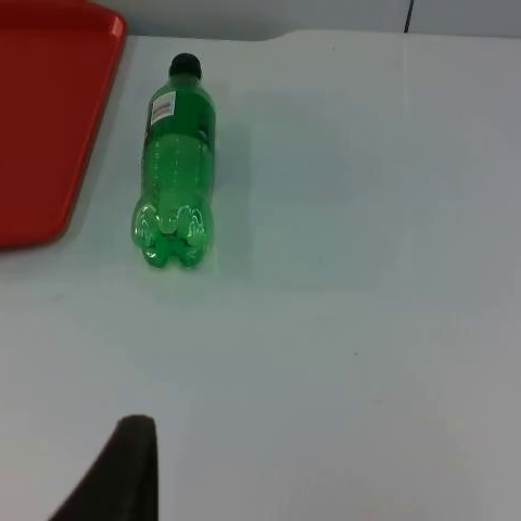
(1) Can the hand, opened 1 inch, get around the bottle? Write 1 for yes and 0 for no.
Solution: 0
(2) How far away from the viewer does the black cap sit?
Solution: 24.2 inches
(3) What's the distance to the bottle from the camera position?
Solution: 18.9 inches
